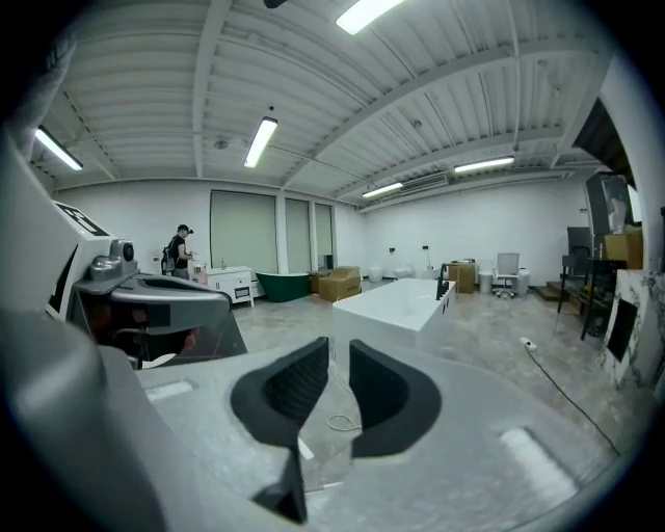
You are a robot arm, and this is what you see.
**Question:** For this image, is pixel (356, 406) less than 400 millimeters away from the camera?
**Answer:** no

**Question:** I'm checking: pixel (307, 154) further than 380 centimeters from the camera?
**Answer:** no

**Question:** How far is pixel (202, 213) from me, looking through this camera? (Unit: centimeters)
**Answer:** It's 273.7 centimeters away.

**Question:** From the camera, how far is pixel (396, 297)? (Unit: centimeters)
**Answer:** 190.9 centimeters.

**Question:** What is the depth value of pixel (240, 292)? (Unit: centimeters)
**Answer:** Around 289.4 centimeters.

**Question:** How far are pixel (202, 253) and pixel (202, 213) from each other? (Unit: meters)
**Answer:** It's about 0.860 meters.

